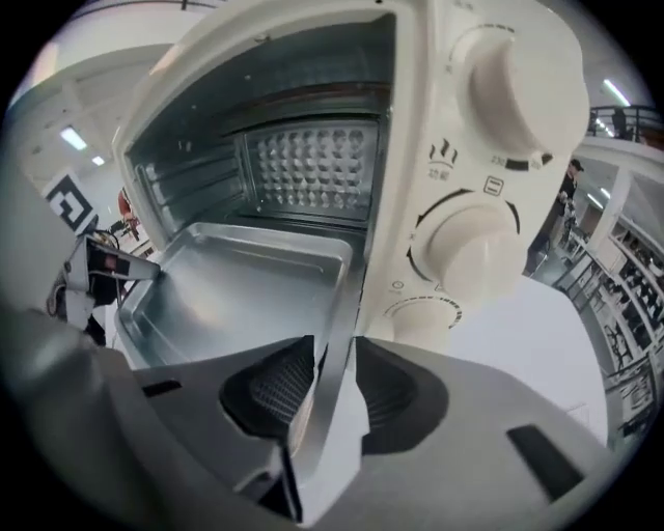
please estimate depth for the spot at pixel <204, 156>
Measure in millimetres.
209 mm

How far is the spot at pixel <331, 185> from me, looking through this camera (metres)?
0.305 m

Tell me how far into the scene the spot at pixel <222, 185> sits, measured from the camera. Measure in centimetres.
27.0 cm

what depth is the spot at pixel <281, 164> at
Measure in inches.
11.7 in

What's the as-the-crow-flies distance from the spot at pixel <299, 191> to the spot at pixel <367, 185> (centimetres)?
15.2 cm

